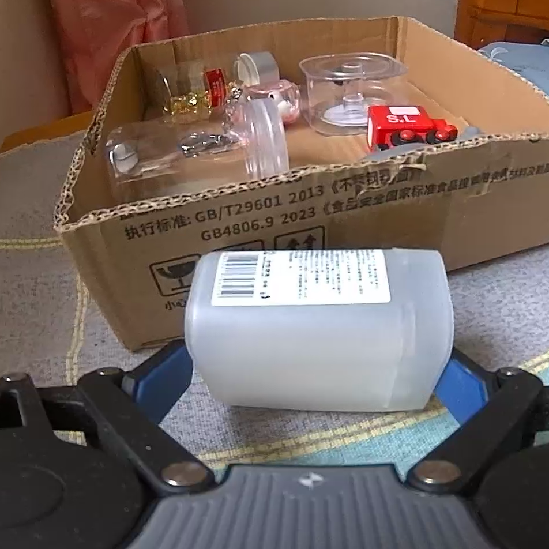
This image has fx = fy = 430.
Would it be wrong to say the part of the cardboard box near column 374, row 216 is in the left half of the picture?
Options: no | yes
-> yes
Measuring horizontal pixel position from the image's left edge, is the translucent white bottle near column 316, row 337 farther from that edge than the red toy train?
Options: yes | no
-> no
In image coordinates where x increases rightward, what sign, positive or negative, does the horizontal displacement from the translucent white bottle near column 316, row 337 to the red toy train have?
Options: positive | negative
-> positive
